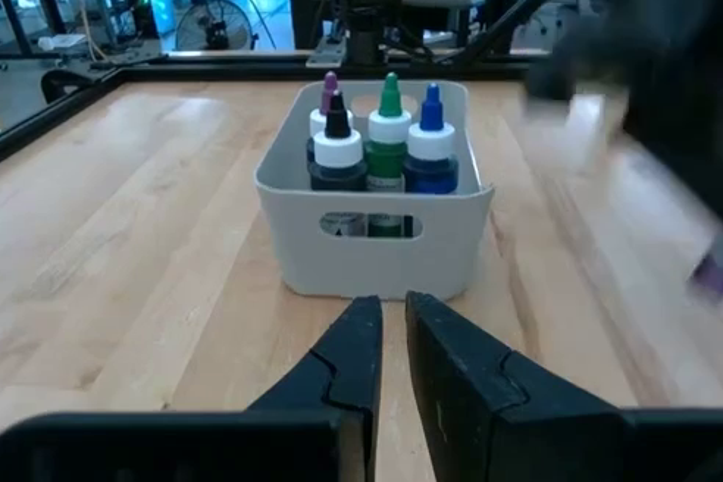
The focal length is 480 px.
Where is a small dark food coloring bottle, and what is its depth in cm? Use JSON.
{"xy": [431, 165], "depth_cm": 27.2}
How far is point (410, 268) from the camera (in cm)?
28.0
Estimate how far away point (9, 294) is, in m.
0.315
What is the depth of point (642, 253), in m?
0.328
